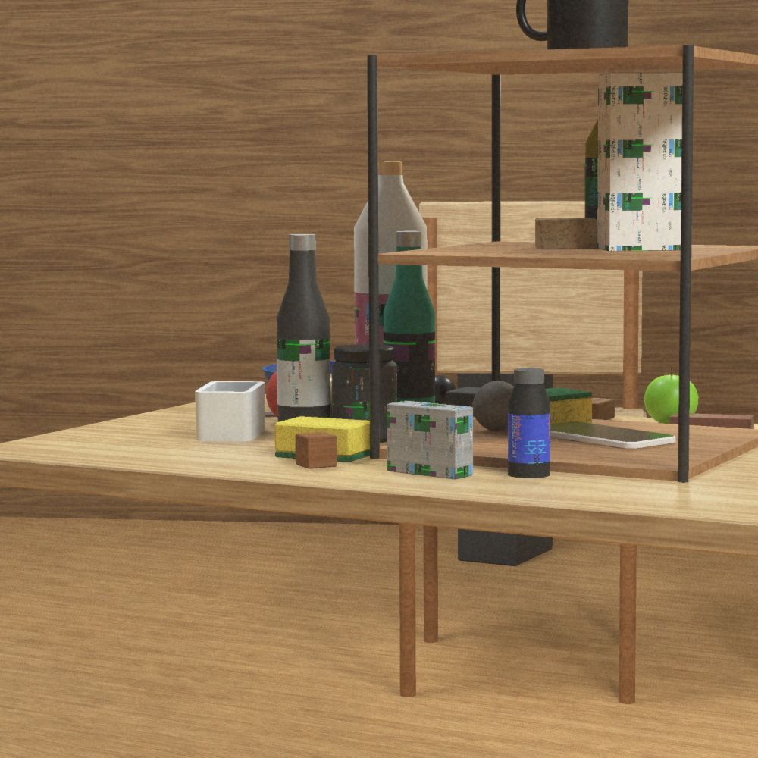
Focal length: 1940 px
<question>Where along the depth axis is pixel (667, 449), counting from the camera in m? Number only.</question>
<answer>2.04</answer>
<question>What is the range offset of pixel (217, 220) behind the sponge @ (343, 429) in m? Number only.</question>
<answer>2.89</answer>
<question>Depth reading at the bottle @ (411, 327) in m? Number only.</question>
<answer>2.23</answer>
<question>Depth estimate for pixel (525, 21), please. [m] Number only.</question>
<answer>2.08</answer>
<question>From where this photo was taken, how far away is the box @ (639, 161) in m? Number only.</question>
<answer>2.05</answer>
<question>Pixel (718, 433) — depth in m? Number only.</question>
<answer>2.15</answer>
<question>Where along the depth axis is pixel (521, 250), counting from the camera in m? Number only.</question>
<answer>2.09</answer>
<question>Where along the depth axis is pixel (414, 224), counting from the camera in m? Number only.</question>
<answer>2.31</answer>
